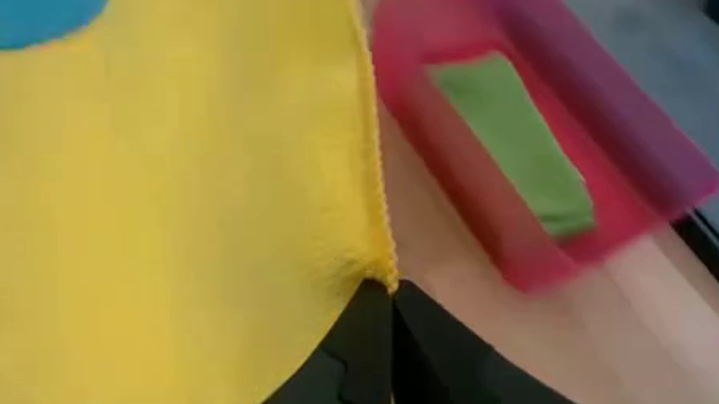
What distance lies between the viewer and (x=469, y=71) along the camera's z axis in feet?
1.405

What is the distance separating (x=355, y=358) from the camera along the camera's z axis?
0.068 m

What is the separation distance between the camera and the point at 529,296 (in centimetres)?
38.4

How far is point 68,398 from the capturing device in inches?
9.93

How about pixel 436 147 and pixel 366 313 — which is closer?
pixel 366 313

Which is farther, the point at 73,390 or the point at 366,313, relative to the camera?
the point at 73,390

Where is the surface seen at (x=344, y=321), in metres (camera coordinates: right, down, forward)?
(-0.002, 0.018, 0.080)

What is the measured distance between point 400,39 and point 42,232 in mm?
279

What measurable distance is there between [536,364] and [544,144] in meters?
0.170

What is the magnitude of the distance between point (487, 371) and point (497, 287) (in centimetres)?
32.8

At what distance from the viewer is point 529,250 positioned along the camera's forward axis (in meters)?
0.358

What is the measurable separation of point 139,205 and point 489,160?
0.227 m

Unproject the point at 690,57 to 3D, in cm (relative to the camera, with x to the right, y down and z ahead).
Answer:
(142.7, -62.4, 228.1)

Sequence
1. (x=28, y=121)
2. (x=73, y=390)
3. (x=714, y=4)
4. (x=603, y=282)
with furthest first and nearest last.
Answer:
(x=714, y=4) > (x=603, y=282) > (x=28, y=121) > (x=73, y=390)

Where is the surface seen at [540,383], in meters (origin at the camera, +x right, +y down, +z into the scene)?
(0.022, 0.022, 0.063)

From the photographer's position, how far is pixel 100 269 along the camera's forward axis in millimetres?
280

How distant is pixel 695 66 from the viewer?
7.367ft

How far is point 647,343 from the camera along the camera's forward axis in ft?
1.279

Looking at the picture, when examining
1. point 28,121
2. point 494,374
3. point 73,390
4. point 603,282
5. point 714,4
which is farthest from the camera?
point 714,4

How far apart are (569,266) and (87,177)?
30.1cm

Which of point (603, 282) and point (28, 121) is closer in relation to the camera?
point (28, 121)

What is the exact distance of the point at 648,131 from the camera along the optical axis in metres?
0.451

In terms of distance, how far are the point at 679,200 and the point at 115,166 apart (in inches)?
16.58
